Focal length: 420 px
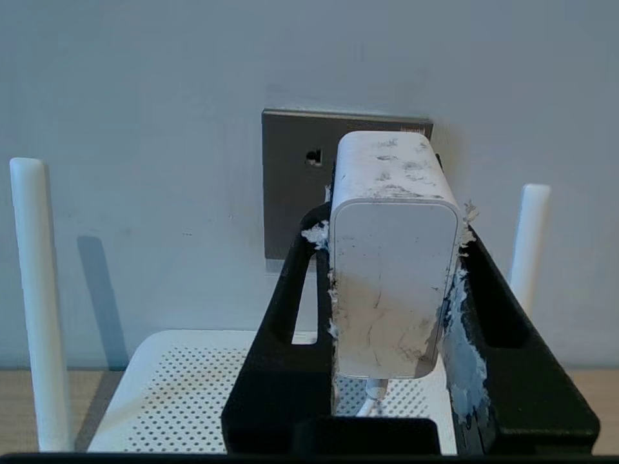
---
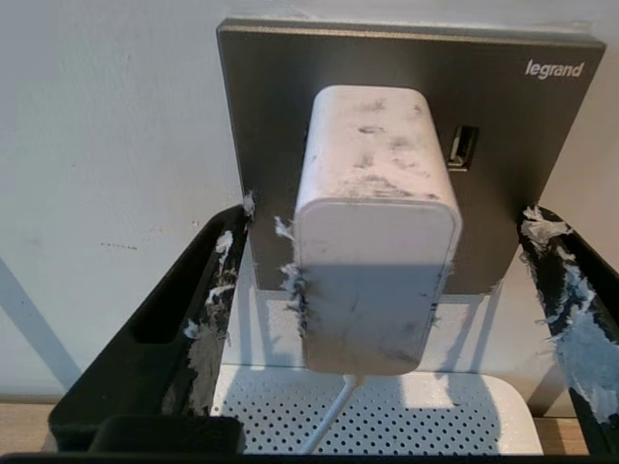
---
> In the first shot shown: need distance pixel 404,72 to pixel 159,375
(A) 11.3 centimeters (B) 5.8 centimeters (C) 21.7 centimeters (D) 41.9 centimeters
(C) 21.7 centimeters
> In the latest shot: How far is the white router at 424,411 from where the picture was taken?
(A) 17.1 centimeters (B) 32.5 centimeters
(A) 17.1 centimeters
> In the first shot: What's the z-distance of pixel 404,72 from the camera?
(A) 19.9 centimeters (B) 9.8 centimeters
(A) 19.9 centimeters
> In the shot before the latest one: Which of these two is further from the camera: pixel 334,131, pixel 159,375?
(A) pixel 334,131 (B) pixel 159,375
(B) pixel 159,375
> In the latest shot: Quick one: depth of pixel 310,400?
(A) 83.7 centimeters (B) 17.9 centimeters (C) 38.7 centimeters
(B) 17.9 centimeters
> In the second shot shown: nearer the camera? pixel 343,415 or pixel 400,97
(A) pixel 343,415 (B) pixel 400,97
(B) pixel 400,97
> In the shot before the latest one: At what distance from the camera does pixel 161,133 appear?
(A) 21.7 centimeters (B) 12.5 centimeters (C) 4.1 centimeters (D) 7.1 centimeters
(A) 21.7 centimeters
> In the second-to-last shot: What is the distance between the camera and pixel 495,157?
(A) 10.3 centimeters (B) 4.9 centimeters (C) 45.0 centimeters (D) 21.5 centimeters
(D) 21.5 centimeters
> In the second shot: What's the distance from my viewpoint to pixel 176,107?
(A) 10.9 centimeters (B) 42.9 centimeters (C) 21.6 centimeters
(A) 10.9 centimeters
